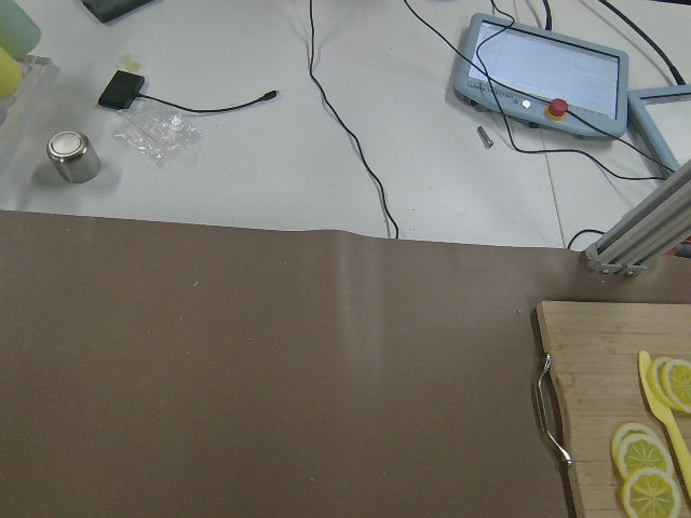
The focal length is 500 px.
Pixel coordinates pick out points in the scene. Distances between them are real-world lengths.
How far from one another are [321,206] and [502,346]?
33.4 centimetres

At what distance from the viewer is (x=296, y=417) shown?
0.510 metres

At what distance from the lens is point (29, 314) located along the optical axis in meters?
0.526

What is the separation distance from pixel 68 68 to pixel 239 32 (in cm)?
29.1

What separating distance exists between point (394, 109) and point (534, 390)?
521 mm

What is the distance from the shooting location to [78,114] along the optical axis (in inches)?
30.71

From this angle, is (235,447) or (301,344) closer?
(235,447)

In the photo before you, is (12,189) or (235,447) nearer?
(235,447)

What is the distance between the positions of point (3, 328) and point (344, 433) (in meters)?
0.367

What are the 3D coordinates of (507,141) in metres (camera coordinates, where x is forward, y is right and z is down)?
(0.851, 0.274, -0.204)

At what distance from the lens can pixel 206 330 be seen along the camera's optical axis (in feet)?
1.770

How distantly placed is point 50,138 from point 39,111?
0.192 feet

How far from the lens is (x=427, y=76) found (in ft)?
2.965

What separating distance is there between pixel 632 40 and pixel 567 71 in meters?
0.226

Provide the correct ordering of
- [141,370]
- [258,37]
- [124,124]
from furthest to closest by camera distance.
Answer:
1. [258,37]
2. [124,124]
3. [141,370]

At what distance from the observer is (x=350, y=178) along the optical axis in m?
0.782

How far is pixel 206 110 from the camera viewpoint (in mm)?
812

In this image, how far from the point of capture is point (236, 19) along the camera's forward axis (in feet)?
3.003

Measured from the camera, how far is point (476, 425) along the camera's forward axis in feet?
1.727

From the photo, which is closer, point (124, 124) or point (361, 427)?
point (361, 427)

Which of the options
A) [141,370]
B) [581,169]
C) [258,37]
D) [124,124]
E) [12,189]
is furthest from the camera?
[258,37]

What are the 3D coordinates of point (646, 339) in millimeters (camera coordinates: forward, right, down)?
(575, 344, 89)

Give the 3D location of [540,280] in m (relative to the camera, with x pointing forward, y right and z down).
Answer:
(0.611, 0.236, 0.022)
